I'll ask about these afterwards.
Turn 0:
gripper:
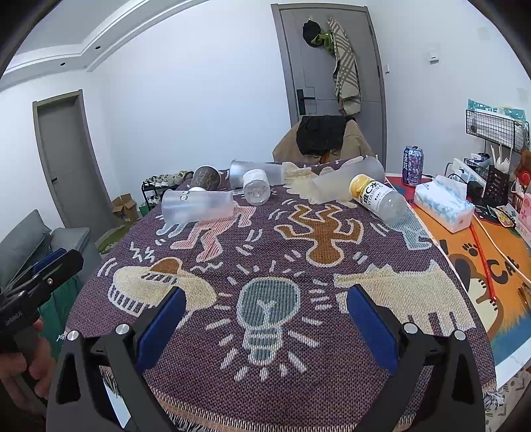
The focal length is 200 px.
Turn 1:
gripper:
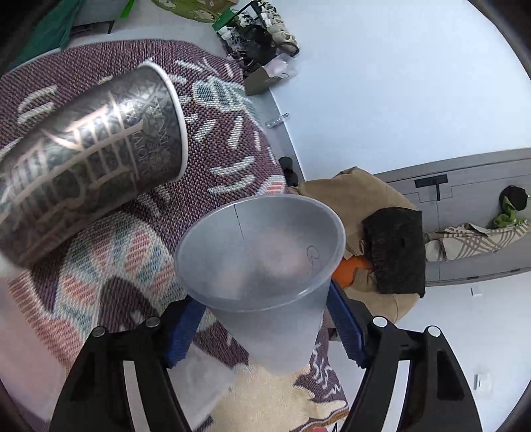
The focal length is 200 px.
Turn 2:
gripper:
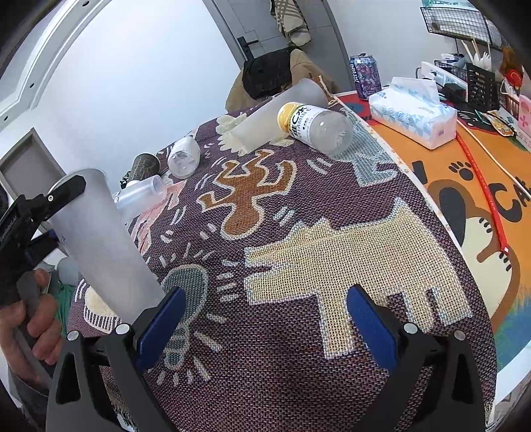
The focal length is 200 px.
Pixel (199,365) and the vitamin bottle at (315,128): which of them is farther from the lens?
The vitamin bottle at (315,128)
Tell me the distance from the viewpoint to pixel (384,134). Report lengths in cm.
26.4 centimetres
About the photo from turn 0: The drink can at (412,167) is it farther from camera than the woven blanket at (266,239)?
Yes
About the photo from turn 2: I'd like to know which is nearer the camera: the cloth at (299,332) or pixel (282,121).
The cloth at (299,332)
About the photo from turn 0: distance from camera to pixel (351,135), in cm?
85.3 centimetres
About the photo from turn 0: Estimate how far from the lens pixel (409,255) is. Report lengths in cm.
26.5 centimetres
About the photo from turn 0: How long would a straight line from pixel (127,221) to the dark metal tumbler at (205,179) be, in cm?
252.4 centimetres
